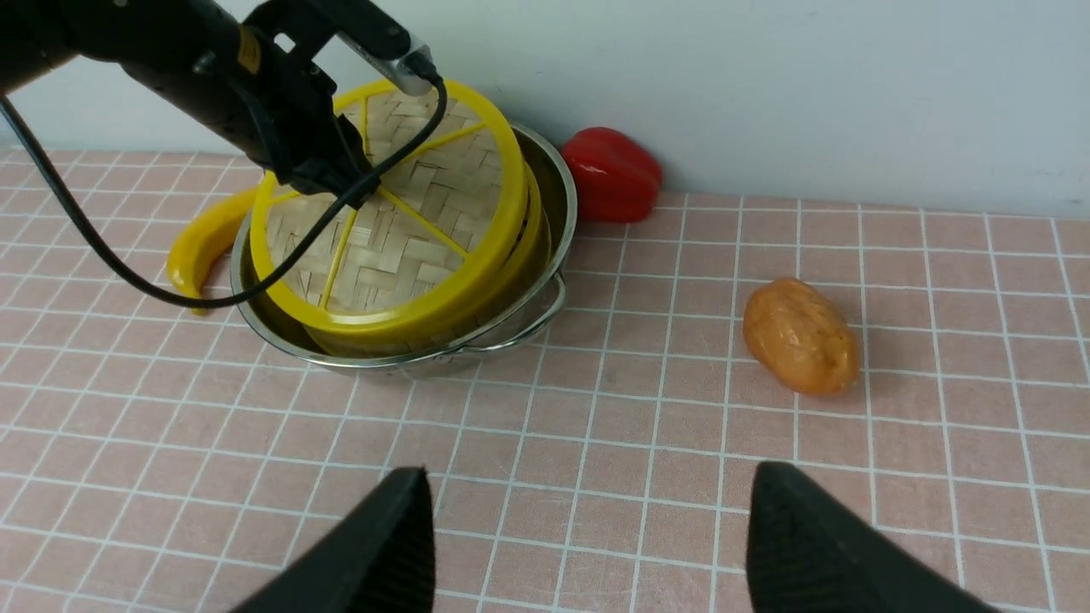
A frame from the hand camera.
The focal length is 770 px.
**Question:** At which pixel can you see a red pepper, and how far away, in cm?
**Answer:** x=614, y=174, 64.3 cm

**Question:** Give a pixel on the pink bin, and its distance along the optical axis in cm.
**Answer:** Pink bin not visible

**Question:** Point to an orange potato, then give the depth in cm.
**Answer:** x=800, y=336, 52.0 cm

